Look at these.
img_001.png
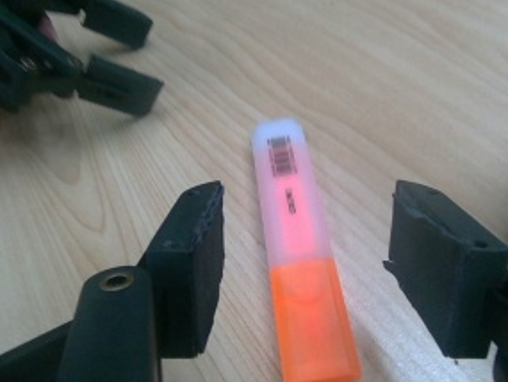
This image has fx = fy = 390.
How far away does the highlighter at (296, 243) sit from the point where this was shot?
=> 14.3cm
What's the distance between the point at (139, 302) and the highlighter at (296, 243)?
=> 8.6cm
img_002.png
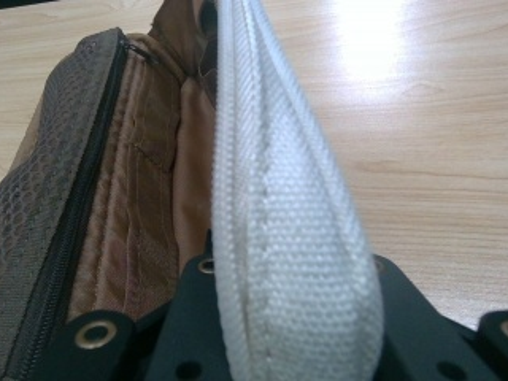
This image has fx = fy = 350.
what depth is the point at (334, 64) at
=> 23.1cm
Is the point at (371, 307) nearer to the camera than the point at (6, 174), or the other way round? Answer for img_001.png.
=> the point at (371, 307)
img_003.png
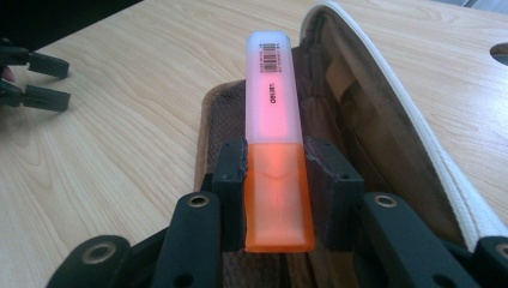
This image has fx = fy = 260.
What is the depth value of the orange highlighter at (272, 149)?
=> 9.1cm
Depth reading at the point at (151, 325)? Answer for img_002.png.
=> 6.1cm
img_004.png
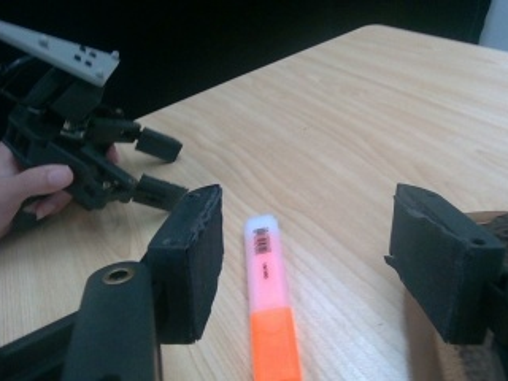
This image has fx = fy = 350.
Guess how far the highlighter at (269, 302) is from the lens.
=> 20.2cm
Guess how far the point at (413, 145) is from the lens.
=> 30.9cm
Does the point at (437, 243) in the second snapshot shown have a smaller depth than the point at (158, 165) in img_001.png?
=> yes
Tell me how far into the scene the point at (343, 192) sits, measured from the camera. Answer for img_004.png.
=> 27.9cm
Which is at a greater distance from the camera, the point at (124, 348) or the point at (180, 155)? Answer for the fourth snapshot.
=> the point at (180, 155)
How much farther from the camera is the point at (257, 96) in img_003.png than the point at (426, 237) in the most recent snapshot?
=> 2.4cm
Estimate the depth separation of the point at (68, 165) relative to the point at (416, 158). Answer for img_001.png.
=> 3.6cm
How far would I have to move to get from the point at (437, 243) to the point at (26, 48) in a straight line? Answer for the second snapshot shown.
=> 39.7cm
